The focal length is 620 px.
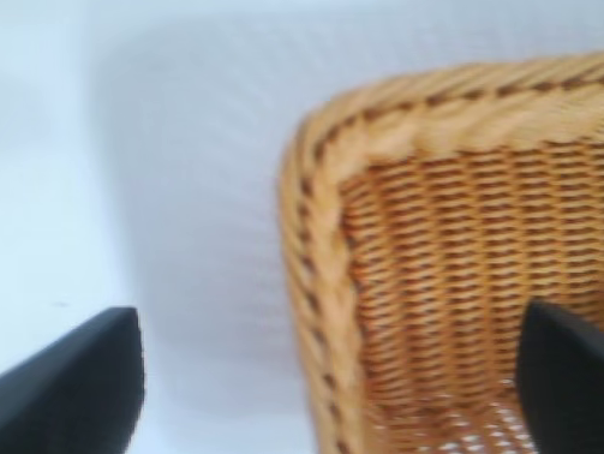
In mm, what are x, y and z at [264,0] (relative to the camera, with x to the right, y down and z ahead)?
(-15, -94, 261)

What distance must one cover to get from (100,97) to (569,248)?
218mm

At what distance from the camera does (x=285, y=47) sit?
0.265 m

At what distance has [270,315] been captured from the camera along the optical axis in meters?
0.283

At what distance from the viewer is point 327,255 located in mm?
192

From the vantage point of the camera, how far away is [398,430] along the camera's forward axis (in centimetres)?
28.3

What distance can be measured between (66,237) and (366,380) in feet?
0.465

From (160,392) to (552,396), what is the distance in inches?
8.15

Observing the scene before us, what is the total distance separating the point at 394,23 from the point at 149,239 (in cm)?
14.0

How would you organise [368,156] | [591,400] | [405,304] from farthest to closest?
[405,304], [368,156], [591,400]

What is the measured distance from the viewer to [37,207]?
25.8 cm

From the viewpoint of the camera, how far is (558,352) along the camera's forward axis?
10.4 centimetres

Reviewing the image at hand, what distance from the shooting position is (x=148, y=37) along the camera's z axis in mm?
255

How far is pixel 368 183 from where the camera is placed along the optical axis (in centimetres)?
26.1

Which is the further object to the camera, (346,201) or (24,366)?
(346,201)

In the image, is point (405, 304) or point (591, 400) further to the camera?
point (405, 304)

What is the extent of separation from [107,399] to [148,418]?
0.605ft

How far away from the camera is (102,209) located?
0.861 feet

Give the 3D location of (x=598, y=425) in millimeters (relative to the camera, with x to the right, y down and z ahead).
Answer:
(44, 30, 92)

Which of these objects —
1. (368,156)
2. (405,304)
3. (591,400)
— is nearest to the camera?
(591,400)

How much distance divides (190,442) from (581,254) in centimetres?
20.2

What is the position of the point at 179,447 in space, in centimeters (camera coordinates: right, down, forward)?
(-5.5, 9.9, 28.6)

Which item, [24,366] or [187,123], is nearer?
[24,366]
